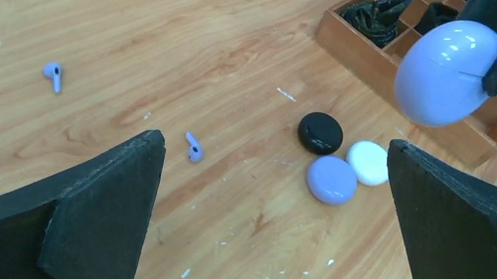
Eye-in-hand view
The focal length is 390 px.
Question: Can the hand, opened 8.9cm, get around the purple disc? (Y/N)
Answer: Y

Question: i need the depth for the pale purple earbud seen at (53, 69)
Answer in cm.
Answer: Maybe 36.5cm.

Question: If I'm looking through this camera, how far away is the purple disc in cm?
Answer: I'd say 37.2cm.

